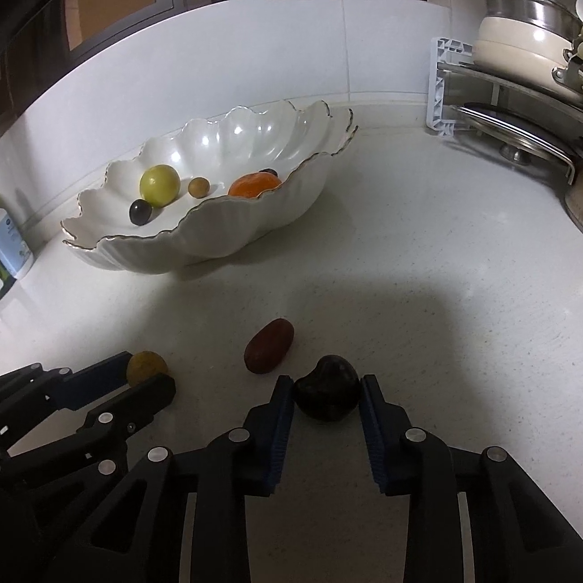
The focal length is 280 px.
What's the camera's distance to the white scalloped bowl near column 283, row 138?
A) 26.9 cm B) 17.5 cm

A

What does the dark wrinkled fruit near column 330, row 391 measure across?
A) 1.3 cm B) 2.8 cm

B

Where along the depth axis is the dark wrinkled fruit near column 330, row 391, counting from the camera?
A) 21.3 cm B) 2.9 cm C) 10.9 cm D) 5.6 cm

C

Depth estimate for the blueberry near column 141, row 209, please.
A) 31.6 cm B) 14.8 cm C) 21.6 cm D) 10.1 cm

C

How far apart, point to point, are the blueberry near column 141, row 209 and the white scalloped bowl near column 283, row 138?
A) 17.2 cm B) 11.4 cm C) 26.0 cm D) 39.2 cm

A

